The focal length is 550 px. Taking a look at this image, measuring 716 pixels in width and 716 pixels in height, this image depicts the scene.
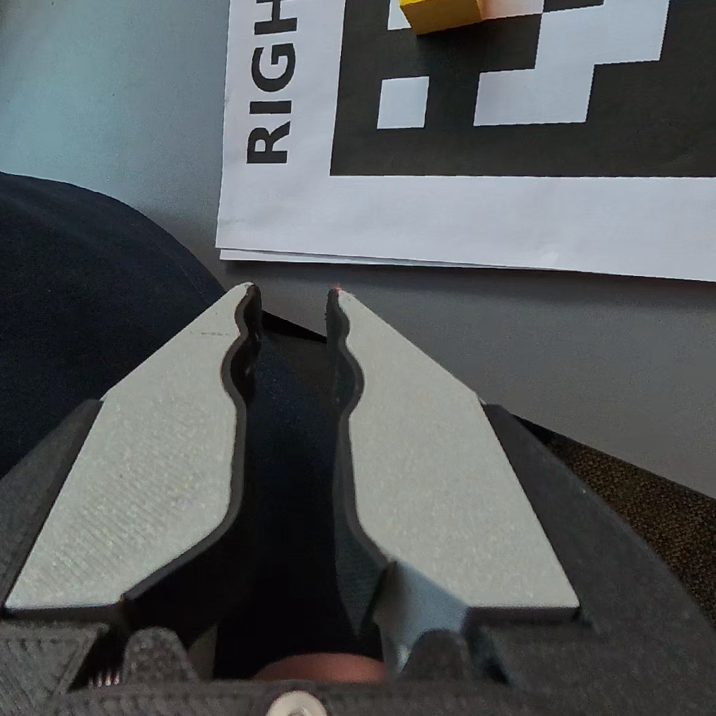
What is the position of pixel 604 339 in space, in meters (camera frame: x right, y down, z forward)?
(0.085, -0.007, 0.208)

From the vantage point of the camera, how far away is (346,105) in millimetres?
227

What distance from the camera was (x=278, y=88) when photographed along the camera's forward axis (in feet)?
0.774

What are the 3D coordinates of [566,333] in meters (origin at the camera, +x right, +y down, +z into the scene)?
(0.074, -0.010, 0.212)

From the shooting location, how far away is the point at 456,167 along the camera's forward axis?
217 millimetres

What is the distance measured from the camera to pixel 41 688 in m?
0.053

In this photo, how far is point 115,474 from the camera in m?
0.077

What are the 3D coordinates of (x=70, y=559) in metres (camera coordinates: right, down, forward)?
(-0.037, 0.025, 0.065)

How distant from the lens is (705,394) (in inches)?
7.88

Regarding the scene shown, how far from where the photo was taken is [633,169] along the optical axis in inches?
7.83

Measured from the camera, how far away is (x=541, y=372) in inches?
8.48

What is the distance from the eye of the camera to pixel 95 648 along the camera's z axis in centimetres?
5.7
